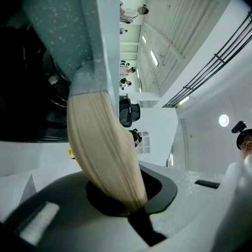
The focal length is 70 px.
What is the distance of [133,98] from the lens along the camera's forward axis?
254.5cm

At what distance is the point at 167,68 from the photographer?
6.925 feet

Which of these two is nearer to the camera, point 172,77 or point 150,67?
point 172,77

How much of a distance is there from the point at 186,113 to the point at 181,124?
115.7 centimetres

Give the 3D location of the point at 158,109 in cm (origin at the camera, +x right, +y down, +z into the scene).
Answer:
(159.2, -83.1, 338.1)

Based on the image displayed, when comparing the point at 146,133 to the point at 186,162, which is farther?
the point at 186,162

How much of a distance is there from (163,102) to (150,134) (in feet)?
4.88

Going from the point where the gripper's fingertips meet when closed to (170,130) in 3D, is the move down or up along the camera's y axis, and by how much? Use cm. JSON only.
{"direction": "down", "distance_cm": 15.8}

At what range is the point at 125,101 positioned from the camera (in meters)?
1.17

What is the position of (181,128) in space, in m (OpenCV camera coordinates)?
(4.275, 0.226, 4.861)

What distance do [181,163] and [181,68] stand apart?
21.126 feet

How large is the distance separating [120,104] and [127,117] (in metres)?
0.24

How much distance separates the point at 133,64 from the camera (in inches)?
203.66

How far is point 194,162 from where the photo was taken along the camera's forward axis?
11.495ft

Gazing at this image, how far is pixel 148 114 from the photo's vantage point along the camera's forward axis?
329.1 cm

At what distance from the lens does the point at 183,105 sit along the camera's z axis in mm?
4114

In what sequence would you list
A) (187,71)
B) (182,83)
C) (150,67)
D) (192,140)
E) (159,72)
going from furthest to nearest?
(192,140)
(150,67)
(159,72)
(182,83)
(187,71)

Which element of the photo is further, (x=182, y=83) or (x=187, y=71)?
(x=182, y=83)

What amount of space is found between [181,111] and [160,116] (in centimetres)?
243.1

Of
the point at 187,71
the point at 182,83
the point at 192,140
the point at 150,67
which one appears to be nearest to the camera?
the point at 187,71

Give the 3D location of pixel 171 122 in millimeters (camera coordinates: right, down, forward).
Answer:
(2244, -153, 3303)

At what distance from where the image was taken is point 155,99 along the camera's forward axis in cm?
262.0

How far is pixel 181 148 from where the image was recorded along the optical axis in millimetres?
4901

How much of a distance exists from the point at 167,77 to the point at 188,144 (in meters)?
4.72

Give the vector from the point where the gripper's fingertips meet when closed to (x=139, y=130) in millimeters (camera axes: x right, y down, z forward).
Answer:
(535, 148, 2991)

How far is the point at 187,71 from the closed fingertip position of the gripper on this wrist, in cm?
226.0
